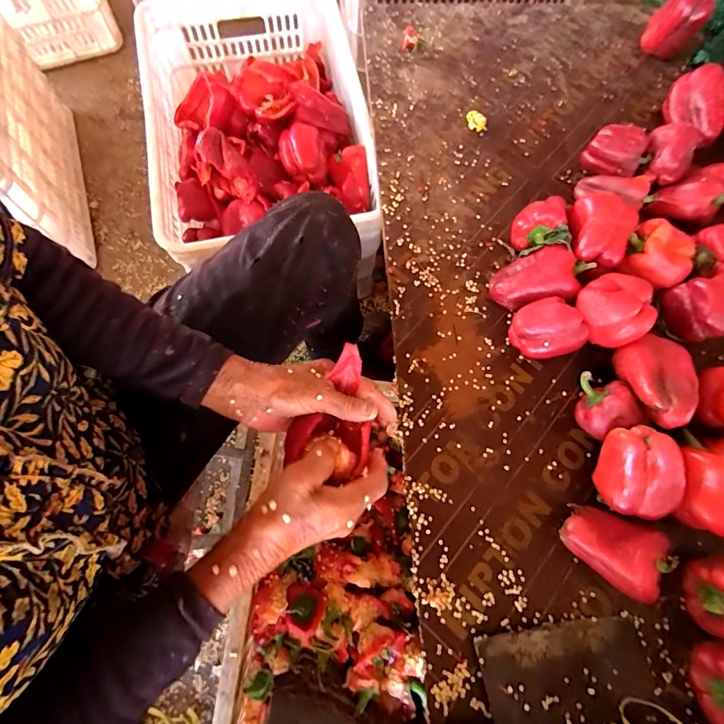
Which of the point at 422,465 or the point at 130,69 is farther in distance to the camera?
the point at 130,69

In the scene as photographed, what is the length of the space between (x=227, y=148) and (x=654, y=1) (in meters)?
0.768

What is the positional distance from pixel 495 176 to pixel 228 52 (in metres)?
0.571

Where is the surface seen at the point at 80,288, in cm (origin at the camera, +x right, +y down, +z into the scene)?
(-20.4, -5.3, 27.9)

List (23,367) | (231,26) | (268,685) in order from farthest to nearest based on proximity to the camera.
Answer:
(231,26) → (268,685) → (23,367)

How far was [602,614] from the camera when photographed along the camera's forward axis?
390mm

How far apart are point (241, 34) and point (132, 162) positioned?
347mm

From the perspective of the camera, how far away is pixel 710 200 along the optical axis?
0.500 m

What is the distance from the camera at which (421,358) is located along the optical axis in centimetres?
47.1

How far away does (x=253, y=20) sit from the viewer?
0.693m

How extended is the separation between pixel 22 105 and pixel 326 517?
0.859 meters

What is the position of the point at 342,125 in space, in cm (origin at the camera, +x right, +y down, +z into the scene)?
(-3.2, -38.6, 63.6)

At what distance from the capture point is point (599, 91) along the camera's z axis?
24.19 inches

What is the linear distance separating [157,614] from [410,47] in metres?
0.782

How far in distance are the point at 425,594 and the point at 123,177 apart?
945mm

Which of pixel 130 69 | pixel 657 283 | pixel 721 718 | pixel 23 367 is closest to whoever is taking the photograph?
pixel 23 367

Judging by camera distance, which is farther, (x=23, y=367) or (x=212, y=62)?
(x=212, y=62)

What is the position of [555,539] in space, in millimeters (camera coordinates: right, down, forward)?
(198, 182, 413)

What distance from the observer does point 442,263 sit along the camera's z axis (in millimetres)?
511

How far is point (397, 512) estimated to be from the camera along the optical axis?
1.694 feet

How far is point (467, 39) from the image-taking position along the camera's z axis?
2.093ft

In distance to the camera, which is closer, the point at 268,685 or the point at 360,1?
the point at 268,685

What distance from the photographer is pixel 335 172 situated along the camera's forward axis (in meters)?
0.621
